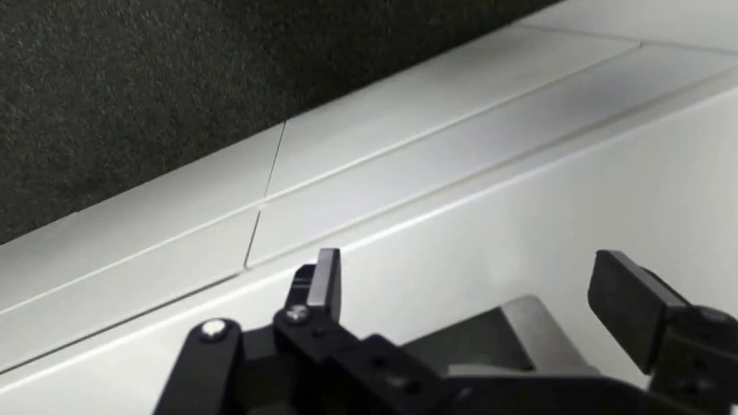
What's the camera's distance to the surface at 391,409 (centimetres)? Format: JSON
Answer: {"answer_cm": 8.2}
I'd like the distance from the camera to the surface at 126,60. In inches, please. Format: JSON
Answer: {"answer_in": 51.9}
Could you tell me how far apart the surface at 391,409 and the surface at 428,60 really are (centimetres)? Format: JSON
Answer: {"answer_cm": 122.6}
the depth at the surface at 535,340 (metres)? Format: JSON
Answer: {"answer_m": 0.429}
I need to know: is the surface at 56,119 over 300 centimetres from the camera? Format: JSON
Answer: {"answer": false}
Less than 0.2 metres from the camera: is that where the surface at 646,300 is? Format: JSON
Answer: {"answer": true}
